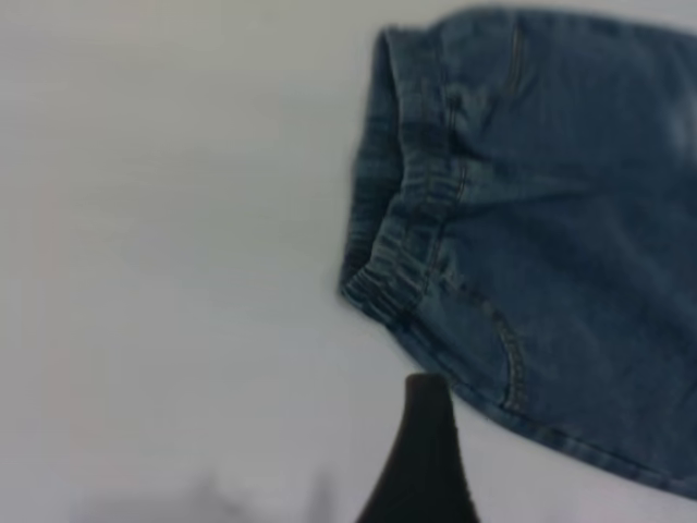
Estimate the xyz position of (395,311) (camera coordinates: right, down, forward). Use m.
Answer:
(0.026, 0.028, 0.437)

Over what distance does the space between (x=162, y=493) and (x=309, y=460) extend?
83 millimetres

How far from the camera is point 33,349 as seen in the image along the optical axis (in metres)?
0.383

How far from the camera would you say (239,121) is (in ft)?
1.599

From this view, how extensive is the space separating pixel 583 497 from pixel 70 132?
40.9 cm

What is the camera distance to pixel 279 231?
455 millimetres

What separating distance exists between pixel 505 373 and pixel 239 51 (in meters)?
0.311

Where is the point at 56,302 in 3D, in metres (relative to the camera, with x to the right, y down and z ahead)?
(-0.177, 0.020, 0.398)

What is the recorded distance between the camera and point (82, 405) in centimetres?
37.5

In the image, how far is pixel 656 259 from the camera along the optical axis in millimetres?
491

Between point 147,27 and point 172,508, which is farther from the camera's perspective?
point 147,27

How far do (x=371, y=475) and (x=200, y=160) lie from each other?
240 mm

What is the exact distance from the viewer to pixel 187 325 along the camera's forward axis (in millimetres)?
411

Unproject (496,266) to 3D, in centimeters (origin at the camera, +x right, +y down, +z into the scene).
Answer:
(9.7, -0.2, 46.4)

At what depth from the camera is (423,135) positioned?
48.3cm

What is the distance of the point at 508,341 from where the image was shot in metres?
0.448

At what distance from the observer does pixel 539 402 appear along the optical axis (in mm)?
438

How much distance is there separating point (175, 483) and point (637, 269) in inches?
13.49

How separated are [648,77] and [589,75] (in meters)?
0.051
